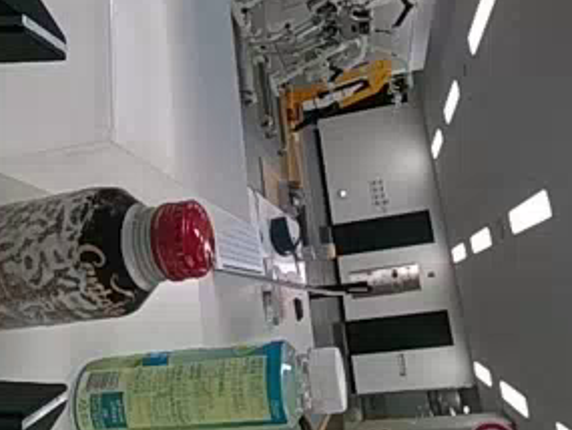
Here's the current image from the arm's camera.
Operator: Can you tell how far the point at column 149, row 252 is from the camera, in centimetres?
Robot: 18.9 cm
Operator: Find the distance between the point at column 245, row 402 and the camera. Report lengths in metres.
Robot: 0.253 m
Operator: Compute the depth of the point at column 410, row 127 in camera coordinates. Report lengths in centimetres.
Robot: 712.3 cm
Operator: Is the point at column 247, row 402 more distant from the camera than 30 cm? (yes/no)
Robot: No
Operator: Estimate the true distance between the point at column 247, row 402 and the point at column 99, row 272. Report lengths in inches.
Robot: 4.9 in
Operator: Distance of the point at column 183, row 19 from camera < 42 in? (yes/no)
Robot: Yes
